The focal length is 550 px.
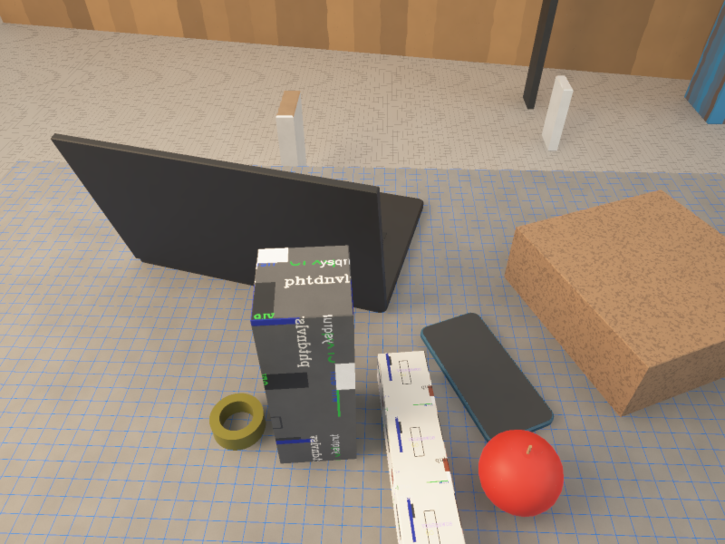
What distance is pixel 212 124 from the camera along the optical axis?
2.62 metres

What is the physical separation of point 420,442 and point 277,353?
164 mm

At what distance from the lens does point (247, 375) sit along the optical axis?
57.6 centimetres

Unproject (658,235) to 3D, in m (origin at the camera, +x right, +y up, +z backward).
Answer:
(0.333, 0.041, -0.618)

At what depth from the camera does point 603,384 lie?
1.807 feet

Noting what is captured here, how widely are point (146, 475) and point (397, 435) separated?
0.754 feet

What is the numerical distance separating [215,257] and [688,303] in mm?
504

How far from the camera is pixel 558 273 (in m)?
0.57

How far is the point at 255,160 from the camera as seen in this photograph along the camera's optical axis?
7.829ft

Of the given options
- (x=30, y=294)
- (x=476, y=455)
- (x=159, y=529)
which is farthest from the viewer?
(x=30, y=294)

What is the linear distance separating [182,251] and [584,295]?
448 mm

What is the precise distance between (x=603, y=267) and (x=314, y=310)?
35.3 cm

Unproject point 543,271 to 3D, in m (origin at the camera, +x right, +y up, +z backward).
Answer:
(0.198, 0.001, -0.601)

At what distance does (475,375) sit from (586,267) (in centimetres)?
16.5

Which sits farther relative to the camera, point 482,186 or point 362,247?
point 482,186

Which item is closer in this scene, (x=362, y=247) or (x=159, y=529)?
(x=159, y=529)

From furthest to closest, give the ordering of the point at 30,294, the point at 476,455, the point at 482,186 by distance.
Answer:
the point at 482,186, the point at 30,294, the point at 476,455

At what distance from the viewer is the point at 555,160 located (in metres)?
2.38

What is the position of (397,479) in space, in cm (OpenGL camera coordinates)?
(2.9, -17.0, -45.2)

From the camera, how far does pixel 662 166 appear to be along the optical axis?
92.42 inches

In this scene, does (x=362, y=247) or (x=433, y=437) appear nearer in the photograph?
(x=433, y=437)

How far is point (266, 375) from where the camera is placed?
41.2 centimetres

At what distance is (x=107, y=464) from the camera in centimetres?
50.4
